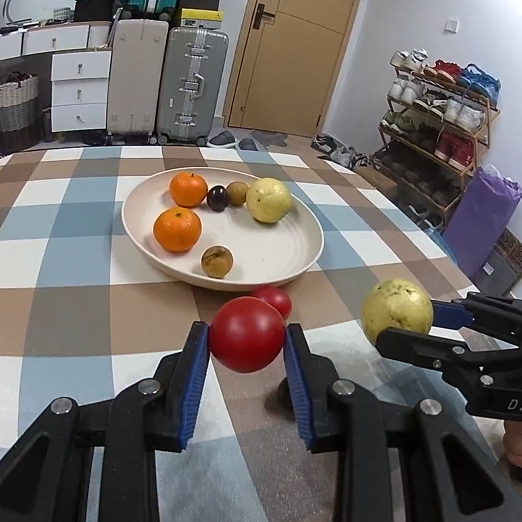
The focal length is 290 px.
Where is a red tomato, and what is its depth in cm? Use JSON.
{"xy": [248, 335], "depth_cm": 10.8}
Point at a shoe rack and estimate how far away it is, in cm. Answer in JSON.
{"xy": [441, 113], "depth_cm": 140.7}
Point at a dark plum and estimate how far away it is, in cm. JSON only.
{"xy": [217, 197], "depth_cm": 38.3}
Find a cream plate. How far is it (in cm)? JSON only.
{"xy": [293, 251], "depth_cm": 36.1}
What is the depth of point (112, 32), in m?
1.39
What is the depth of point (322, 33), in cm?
217.8
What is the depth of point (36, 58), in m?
1.35
